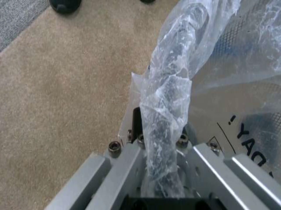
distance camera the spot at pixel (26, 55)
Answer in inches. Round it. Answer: 15 in.
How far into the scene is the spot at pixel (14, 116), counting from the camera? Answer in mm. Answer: 320 mm.
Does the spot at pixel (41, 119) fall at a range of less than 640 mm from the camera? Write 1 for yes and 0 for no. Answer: 1
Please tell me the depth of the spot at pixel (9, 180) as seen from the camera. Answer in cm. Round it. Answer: 28 cm.
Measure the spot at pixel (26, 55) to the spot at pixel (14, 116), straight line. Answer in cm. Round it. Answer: 13 cm.
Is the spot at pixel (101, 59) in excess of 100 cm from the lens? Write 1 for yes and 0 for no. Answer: 0
